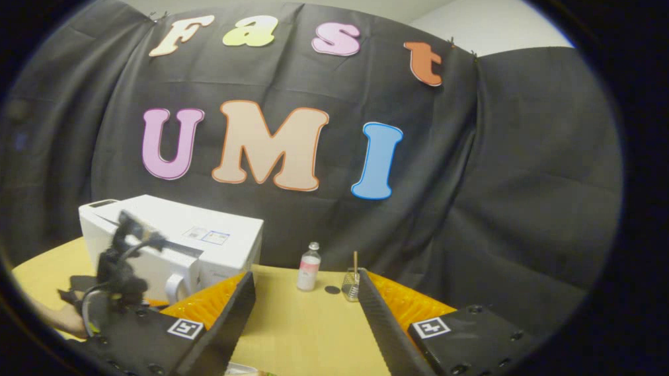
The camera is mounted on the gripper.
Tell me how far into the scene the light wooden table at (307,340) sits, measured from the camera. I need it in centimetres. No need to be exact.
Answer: 38 centimetres
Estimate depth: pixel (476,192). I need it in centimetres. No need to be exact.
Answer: 75 centimetres
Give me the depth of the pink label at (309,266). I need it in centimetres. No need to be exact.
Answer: 59 centimetres
